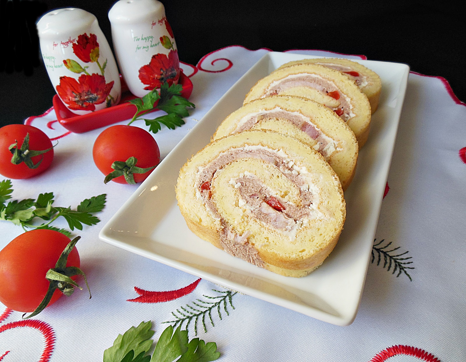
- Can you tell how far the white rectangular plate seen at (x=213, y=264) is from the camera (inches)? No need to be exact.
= 10
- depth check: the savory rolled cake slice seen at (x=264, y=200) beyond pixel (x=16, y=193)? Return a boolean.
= false
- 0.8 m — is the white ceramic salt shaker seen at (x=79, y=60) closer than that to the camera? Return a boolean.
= true
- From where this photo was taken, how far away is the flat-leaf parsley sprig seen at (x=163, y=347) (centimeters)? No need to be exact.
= 23
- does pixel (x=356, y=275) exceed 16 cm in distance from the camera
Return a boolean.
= true
